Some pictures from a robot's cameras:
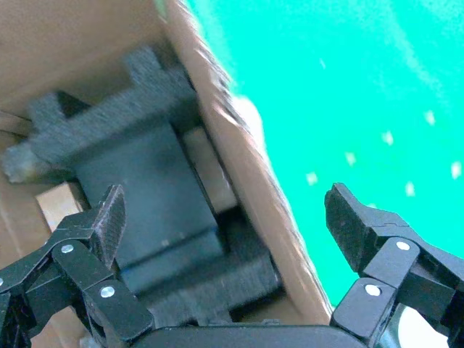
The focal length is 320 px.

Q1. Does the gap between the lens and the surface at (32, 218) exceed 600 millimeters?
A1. nope

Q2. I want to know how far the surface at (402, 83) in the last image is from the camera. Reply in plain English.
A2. The camera is 465 millimeters from the surface at (402, 83) in the last image.

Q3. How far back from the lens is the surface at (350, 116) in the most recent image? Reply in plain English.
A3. Depth: 462 millimeters.

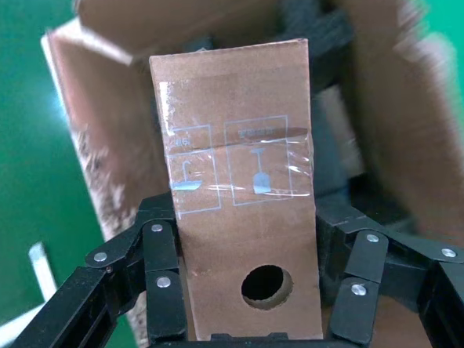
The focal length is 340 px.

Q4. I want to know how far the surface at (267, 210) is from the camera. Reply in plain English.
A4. The camera is 130 millimeters from the surface at (267, 210).

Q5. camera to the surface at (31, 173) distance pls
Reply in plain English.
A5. Roughly 427 millimeters from the viewpoint.

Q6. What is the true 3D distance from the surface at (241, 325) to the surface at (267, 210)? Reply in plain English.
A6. They're about 50 millimeters apart.

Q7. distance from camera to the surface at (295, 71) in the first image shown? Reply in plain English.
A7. It's roughly 458 millimeters from the lens.

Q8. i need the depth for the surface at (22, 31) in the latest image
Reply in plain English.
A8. The surface at (22, 31) in the latest image sits about 411 millimeters away.

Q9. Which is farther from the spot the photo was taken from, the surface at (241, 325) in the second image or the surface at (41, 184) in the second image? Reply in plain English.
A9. The surface at (41, 184) in the second image is further away.

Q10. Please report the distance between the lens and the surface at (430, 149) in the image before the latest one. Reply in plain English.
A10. It's roughly 473 millimeters from the lens.

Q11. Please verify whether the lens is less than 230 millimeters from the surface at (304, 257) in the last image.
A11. yep

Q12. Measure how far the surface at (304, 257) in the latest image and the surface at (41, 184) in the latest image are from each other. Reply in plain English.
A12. The distance is about 403 millimeters.

